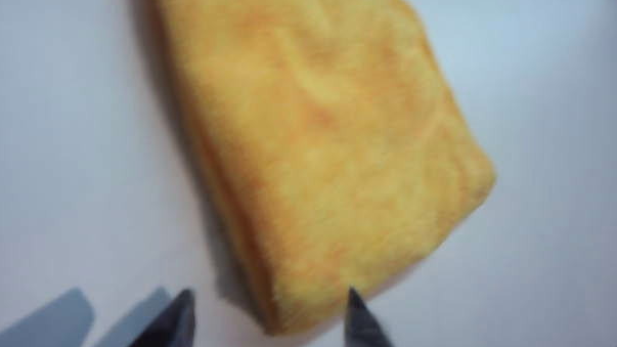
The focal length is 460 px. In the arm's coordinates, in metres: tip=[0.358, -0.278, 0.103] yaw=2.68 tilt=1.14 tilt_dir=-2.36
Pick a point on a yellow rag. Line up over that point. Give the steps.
Yellow rag: pixel (312, 115)
Spot straight below the gripper: (150, 334)
Error right in the picture ≈ 0.043 m
Error up in the picture ≈ 0.085 m
Picture right, in the arm's axes = (cos(yaw), sin(yaw)) = (cos(2.68), sin(2.68)) = (-0.895, 0.445)
Picture up, in the arm's axes = (-sin(yaw), cos(yaw)) = (-0.445, -0.895)
Move = error right × picture right + error up × picture up = 0.043 × (-0.895, 0.445) + 0.085 × (-0.445, -0.895) = (-0.076, -0.057) m
New position = tip + move = (0.358, -0.278) + (-0.076, -0.057) = (0.282, -0.335) m
Distance to move = √((-0.076)² + (-0.057)²) = 0.095 m
Lined up already (within 0.02 m)? 0.095 ≥ 0.02, so no
